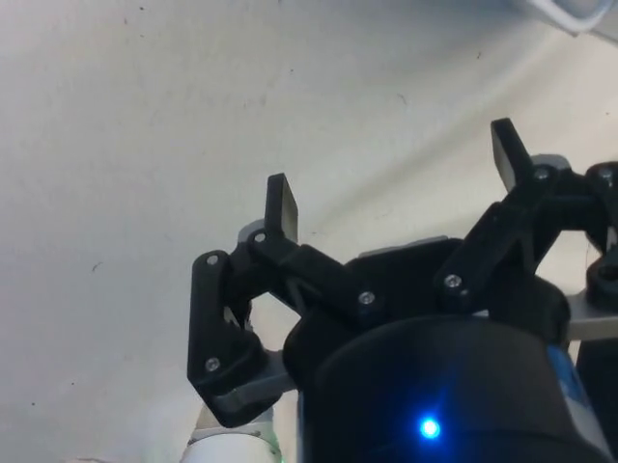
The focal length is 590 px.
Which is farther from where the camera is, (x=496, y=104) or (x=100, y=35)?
(x=496, y=104)

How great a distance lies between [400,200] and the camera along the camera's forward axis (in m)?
0.610

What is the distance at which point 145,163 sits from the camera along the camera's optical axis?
553 mm

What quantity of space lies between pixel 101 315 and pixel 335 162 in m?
0.304

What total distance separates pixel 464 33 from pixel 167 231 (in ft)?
1.112

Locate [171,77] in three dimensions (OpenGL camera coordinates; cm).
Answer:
(-12.2, 14.3, -51.5)

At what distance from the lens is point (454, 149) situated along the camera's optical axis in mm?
587

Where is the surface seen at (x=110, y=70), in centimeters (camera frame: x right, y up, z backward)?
(-17.2, 14.6, -50.6)

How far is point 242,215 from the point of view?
59.6cm

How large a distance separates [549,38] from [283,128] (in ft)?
0.839

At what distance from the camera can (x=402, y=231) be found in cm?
63.2

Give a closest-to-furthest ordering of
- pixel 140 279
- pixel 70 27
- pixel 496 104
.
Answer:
pixel 70 27 → pixel 496 104 → pixel 140 279

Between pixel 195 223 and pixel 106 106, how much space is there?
14.0 cm

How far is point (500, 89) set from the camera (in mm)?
559

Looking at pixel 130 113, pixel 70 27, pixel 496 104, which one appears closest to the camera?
pixel 70 27

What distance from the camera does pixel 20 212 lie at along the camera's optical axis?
22.18 inches

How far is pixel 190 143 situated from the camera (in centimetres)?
54.9

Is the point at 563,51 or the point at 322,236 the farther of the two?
the point at 322,236

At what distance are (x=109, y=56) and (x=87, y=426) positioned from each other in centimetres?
46.1

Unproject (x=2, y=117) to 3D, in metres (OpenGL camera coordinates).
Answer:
(-0.268, 0.108, -0.514)

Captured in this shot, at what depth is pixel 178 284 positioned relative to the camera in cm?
63.1

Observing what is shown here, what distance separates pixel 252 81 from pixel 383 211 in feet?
0.632

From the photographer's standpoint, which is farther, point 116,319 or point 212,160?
point 116,319
